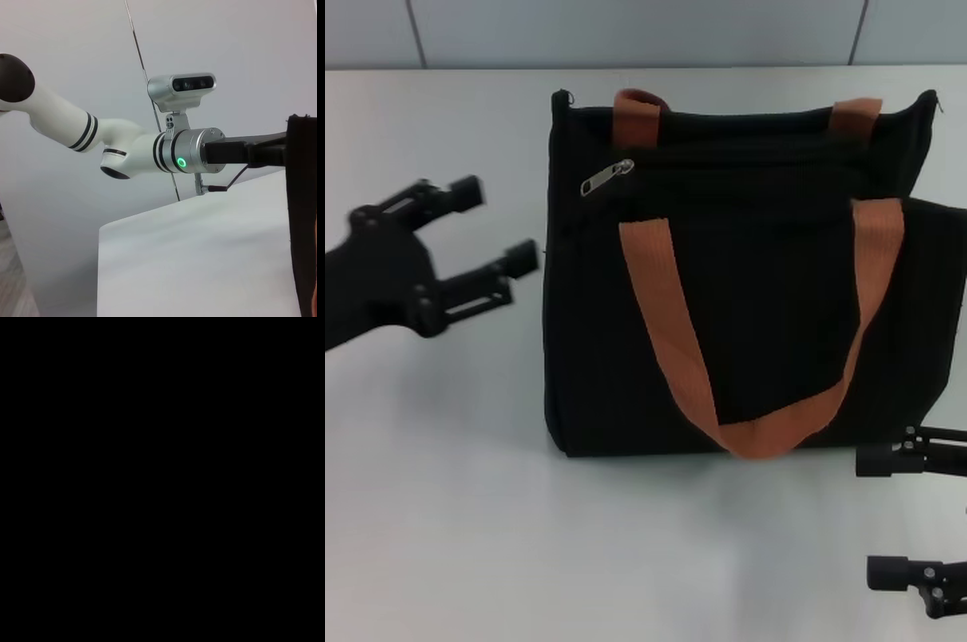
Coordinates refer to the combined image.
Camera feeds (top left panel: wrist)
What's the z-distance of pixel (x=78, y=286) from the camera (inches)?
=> The camera is 36.4 in from pixel (x=78, y=286).
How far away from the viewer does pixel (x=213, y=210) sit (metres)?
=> 0.798 m or so.
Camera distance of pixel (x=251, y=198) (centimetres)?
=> I'd estimate 80.6 cm.
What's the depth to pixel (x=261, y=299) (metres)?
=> About 0.463 m.
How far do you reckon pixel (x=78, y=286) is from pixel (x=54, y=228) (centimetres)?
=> I get 14.8 cm.
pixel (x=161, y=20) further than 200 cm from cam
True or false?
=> false
